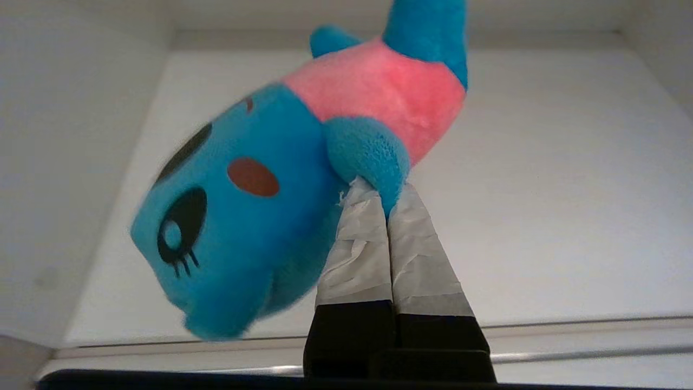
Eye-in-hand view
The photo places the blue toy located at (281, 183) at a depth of 0.14 meters.
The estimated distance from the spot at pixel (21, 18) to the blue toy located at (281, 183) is 0.28 meters.
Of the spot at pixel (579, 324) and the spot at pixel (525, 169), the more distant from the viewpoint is the spot at pixel (525, 169).
